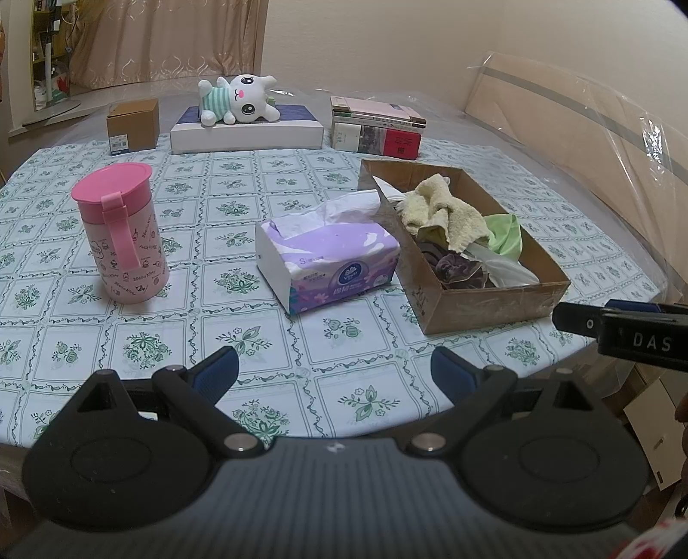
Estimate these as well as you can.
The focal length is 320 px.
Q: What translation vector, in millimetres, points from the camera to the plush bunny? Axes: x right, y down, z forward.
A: (-205, -381, 617)
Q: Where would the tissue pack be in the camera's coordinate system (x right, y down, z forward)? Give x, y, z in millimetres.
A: (-8, -7, 308)
